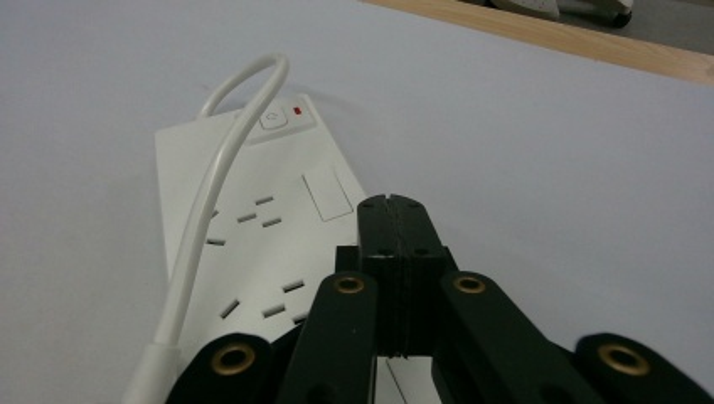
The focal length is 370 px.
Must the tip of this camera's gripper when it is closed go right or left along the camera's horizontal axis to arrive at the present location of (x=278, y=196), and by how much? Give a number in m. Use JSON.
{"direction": "left", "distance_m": 0.043}

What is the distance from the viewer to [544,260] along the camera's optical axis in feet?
0.545

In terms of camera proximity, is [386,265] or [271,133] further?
[271,133]

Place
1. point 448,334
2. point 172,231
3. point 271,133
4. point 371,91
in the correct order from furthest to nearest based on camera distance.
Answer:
point 371,91, point 271,133, point 172,231, point 448,334

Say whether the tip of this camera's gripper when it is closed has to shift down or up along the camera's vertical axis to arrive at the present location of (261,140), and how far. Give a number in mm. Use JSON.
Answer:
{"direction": "up", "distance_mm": 37}

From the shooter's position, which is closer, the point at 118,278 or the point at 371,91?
the point at 118,278

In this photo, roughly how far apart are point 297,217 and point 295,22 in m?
0.234

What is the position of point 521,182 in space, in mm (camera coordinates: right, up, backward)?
(88, 10, -196)

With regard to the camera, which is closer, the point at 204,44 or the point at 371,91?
the point at 371,91

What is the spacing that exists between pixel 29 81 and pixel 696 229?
1.385ft

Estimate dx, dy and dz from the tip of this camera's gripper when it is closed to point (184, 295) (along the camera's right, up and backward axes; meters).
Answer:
(-0.063, -0.023, -0.002)

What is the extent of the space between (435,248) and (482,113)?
7.09 inches

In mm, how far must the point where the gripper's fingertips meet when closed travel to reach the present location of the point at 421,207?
17

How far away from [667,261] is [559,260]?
0.158 feet

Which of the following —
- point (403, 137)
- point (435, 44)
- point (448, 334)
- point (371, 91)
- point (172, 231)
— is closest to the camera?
point (448, 334)

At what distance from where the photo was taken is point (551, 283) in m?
0.158

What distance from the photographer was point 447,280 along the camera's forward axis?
0.072 m

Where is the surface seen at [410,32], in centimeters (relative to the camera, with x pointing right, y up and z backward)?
(4.5, 14.0, -30.3)

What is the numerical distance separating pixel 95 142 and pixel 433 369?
0.776ft

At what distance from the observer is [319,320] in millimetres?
61

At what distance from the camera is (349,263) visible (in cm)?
8.7

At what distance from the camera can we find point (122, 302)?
0.154 meters

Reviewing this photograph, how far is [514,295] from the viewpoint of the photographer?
0.155 meters

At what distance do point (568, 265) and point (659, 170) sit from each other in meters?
0.093

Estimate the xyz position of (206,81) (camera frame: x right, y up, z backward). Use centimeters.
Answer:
(-10.7, 8.6, -26.1)

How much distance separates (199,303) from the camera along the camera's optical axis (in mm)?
128

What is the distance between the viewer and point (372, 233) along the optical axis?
0.086 m
